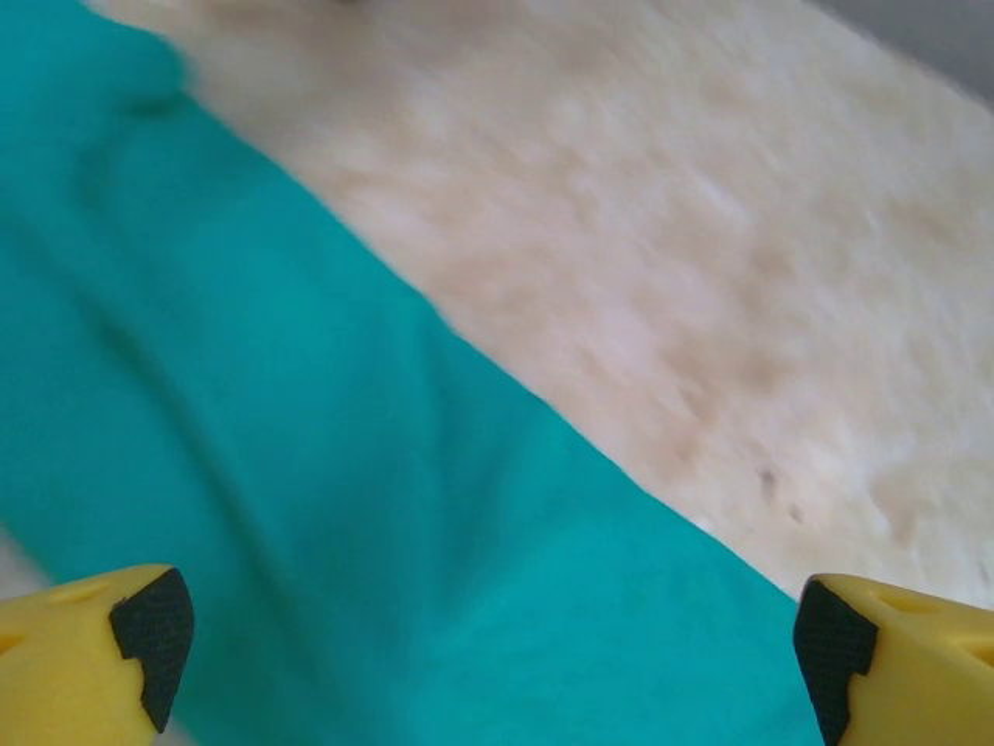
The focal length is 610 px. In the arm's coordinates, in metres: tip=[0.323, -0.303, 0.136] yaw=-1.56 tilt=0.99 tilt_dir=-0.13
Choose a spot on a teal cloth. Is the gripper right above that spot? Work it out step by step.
Teal cloth: pixel (420, 566)
Where the gripper would land: (410, 665)
Offset right in the image ≈ 0.001 m
Offset up in the image ≈ 0.031 m
Image right, in the arm's axes = (cos(yaw), sin(yaw)) = (cos(-1.56), sin(-1.56)) = (0.011, -1.000)
Image up, in the arm's axes = (-sin(yaw), cos(yaw)) = (1.000, 0.011)
Move = offset right × image right + offset up × image up = 0.001 × (0.011, -1.000) + 0.031 × (1.000, 0.011) = (0.031, -0.001) m
New position = tip + move = (0.323, -0.303) + (0.031, -0.001) = (0.354, -0.304) m
Distance to move = √(0.031² + (-0.001)²) = 0.031 m
Lined up (within 0.02 m)? 0.031 ≥ 0.02, so no
